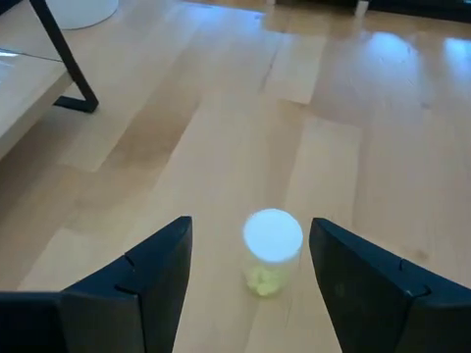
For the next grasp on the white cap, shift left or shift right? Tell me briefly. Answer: Confirmed: right.
